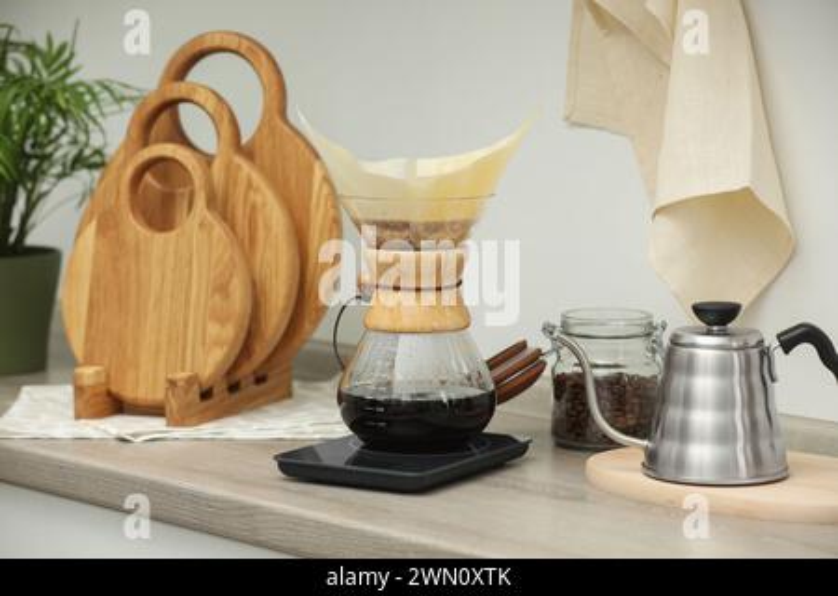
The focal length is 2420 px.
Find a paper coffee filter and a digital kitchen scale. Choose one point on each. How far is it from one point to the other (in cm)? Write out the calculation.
Paper coffee filter: pixel (416, 181), depth ≈ 194.1 cm
Digital kitchen scale: pixel (397, 464), depth ≈ 193.8 cm
Difference in the image plane ≈ 22.7 cm
Depth difference = 194.1 - 193.8 = 0.3 cm
Distance = √(difference in the image plane² + depth difference²) = √(22.7² + 0.3²) = 22.7 cm
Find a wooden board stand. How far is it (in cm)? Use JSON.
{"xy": [181, 395], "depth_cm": 214.4}
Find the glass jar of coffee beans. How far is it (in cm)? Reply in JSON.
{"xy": [613, 375], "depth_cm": 204.5}
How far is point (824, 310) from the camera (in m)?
2.040
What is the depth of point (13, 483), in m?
2.099
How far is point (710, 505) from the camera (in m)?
1.866
